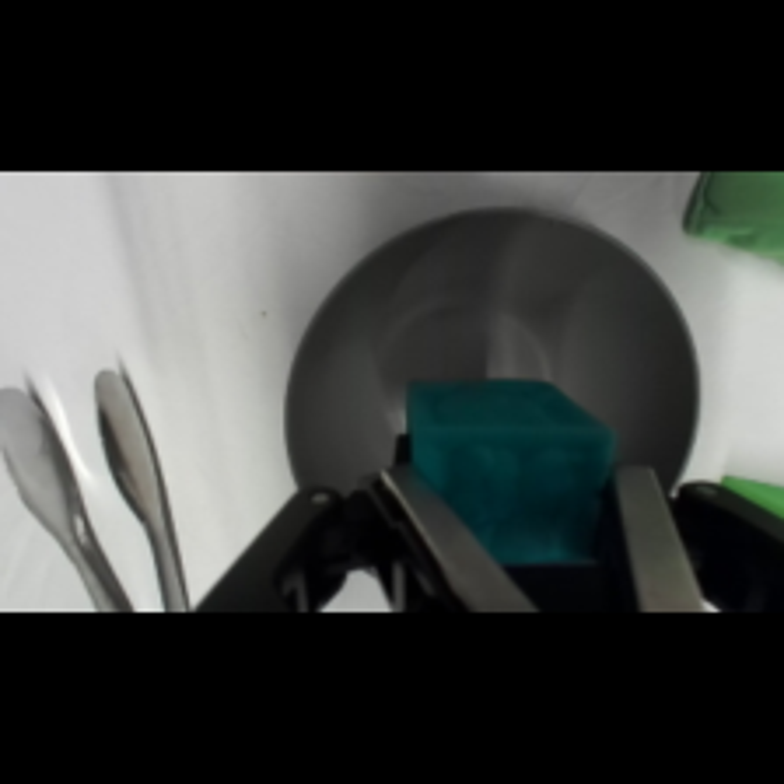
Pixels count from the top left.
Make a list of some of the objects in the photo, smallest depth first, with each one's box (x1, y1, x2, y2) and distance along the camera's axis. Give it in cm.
1. green object: [410, 382, 616, 567]; 11.1 cm
2. green object: [686, 172, 784, 262]; 20.2 cm
3. dark gray bowl: [287, 210, 700, 494]; 22.1 cm
4. silver butter knife: [0, 388, 133, 612]; 23.0 cm
5. silver butter knife: [94, 371, 189, 612]; 23.6 cm

